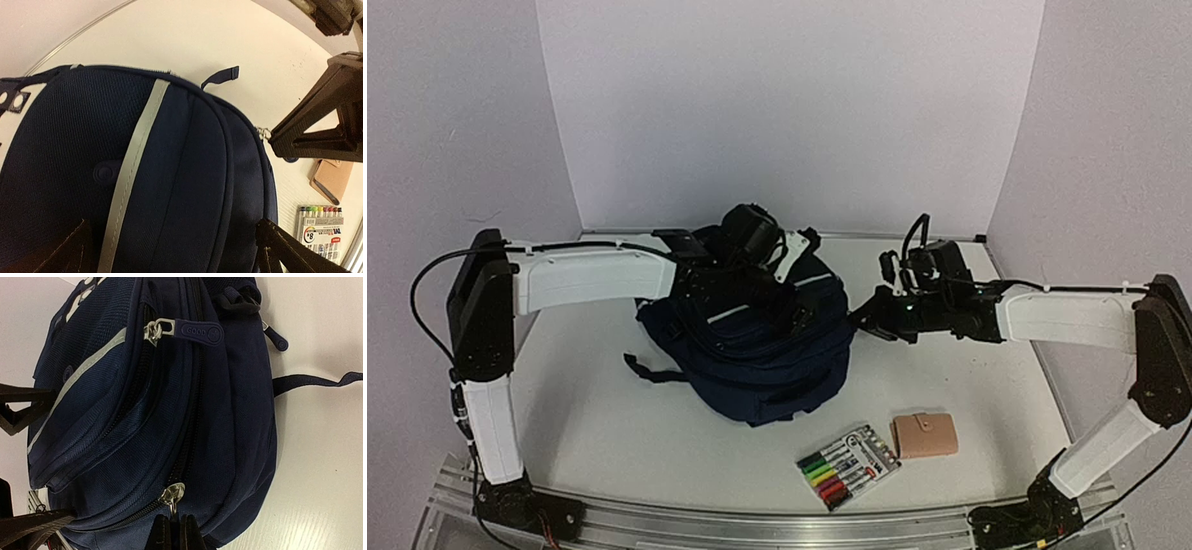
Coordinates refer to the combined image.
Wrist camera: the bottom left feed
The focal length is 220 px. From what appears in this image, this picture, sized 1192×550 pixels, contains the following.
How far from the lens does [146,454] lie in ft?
0.320

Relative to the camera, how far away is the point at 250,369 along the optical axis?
0.471 ft

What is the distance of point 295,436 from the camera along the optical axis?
188mm

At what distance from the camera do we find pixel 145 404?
0.098 metres

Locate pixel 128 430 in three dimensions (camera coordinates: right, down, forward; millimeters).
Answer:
(-25, 8, 99)

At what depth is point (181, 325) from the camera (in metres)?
0.104

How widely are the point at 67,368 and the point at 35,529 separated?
0.116m

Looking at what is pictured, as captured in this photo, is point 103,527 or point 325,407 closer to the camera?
point 103,527

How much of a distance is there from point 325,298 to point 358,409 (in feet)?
0.420

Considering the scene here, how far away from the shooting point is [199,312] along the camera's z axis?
12.6 centimetres

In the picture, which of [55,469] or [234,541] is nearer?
[55,469]

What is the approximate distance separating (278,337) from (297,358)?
3.1cm

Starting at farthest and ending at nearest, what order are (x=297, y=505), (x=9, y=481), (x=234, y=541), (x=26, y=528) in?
1. (x=9, y=481)
2. (x=234, y=541)
3. (x=297, y=505)
4. (x=26, y=528)

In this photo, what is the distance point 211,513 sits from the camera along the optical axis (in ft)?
0.375

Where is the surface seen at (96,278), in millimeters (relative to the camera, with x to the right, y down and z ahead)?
(-105, -166, 219)

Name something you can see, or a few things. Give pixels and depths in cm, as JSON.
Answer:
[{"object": "dark strap", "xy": [327, 382], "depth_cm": 17.5}]

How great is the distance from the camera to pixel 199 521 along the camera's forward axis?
11.3 centimetres

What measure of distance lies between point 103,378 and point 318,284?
10.01 inches
